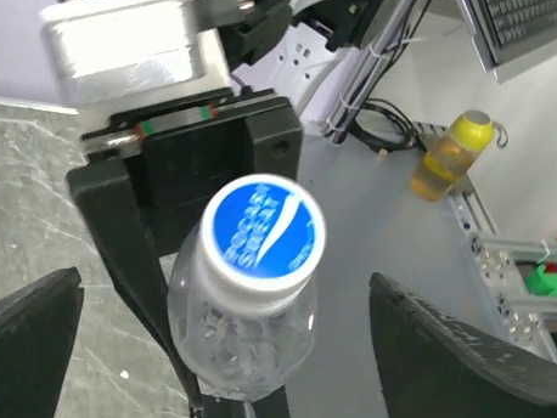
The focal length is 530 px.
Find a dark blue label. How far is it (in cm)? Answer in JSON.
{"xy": [263, 215], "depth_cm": 12.5}
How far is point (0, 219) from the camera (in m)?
0.680
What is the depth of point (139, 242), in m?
0.206
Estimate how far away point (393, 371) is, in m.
0.123
